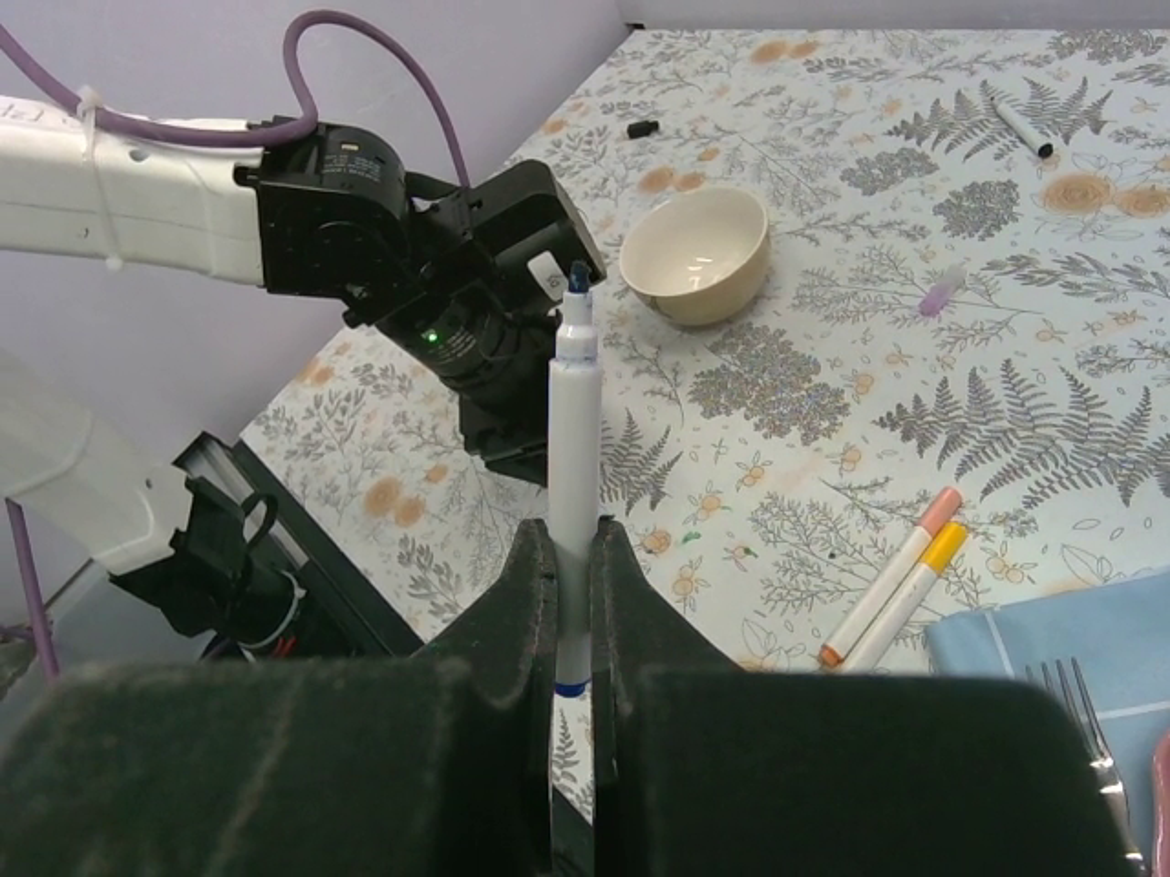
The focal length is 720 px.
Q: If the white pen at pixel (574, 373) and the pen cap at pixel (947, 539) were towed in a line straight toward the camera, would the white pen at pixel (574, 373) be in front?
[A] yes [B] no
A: A
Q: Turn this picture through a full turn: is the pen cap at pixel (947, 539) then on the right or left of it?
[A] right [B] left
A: A
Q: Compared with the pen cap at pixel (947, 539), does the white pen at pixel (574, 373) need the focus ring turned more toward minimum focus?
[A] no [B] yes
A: B
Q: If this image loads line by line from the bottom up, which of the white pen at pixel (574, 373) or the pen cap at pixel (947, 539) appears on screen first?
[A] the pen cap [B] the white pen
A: A
